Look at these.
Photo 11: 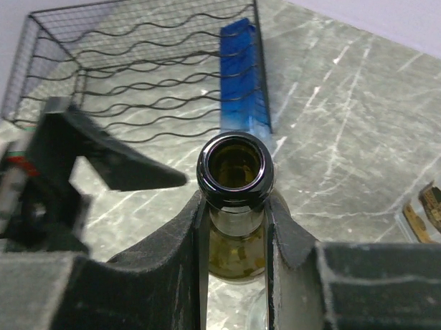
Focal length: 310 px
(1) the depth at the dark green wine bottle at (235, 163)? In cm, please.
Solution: 13 cm
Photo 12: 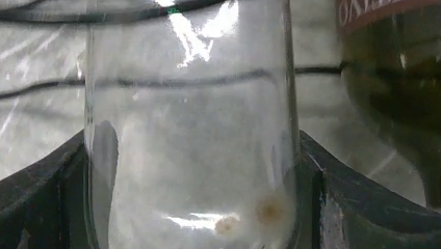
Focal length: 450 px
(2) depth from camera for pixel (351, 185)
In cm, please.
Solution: 10 cm
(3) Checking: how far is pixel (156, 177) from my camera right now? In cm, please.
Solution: 11 cm
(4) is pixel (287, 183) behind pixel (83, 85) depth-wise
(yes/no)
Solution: no
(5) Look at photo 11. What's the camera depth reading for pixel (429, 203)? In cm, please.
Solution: 32 cm
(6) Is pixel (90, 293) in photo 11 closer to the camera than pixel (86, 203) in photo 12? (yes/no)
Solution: yes
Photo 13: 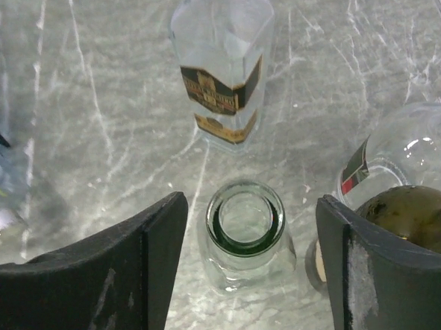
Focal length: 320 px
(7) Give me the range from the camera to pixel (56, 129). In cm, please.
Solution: 43 cm
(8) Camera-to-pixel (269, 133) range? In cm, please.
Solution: 41 cm
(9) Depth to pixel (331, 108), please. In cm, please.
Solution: 42 cm
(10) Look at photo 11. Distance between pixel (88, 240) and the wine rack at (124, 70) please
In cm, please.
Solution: 34 cm
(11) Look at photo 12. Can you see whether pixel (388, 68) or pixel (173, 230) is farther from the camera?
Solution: pixel (388, 68)
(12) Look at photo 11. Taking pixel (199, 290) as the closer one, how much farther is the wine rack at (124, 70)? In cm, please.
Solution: 54 cm
